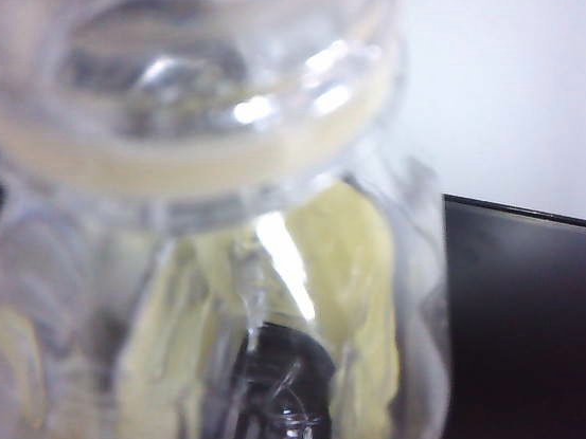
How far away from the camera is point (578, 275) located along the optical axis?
0.207 metres

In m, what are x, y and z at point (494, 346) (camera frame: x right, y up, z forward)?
(0.085, -0.053, 0.203)

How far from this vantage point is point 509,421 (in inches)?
7.78

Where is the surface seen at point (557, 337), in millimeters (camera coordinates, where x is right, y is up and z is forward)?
(111, -50, 203)

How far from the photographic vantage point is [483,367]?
0.202 m

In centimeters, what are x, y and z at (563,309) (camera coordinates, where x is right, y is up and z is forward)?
(11.5, -3.8, 20.5)

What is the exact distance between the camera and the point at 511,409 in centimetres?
19.8

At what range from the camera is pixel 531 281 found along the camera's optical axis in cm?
20.8

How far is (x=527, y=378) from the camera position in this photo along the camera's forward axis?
20.0 cm

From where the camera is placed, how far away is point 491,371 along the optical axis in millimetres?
201

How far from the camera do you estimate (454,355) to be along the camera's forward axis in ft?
0.665

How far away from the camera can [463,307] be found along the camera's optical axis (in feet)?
0.678
